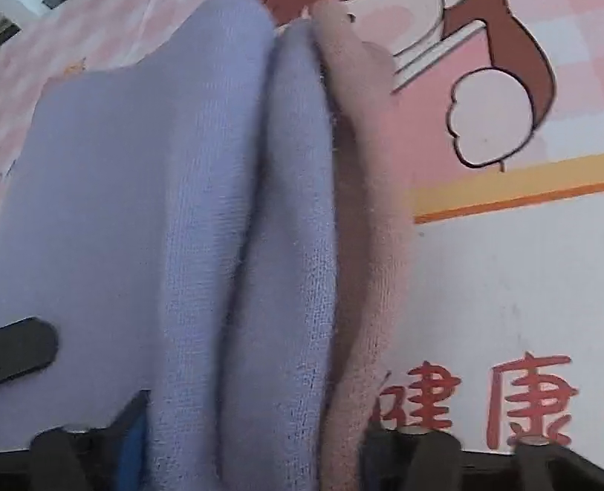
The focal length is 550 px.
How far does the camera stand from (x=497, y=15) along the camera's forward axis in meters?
0.21

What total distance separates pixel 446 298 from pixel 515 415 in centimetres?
4.3

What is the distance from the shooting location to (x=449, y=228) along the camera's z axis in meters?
0.18

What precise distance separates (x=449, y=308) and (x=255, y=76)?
9.2 cm

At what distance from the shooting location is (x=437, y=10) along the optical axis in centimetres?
23.1

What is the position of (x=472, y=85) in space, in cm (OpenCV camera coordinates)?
(6.7, -6.2, 20.2)

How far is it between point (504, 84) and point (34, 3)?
0.55 meters

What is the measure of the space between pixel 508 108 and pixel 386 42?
0.236 ft

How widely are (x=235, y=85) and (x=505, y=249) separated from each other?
9.7 centimetres

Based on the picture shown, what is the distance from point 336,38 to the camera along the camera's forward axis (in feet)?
0.53

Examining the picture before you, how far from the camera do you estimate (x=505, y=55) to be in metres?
0.20

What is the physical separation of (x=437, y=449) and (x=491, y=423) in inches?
2.57

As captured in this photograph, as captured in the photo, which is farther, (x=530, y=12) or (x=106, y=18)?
(x=106, y=18)

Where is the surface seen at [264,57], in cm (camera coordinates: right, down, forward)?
(-1.1, -5.8, 16.5)

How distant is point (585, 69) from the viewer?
0.18m

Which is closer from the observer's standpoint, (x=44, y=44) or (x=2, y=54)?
(x=44, y=44)

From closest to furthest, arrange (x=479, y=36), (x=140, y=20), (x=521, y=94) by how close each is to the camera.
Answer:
(x=521, y=94), (x=479, y=36), (x=140, y=20)

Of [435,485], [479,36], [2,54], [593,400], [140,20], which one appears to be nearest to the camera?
[435,485]

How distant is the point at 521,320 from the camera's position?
6.08 inches

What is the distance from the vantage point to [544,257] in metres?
0.16

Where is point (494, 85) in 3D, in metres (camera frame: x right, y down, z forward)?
(0.074, -0.061, 0.197)

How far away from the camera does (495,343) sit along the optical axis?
0.510 ft
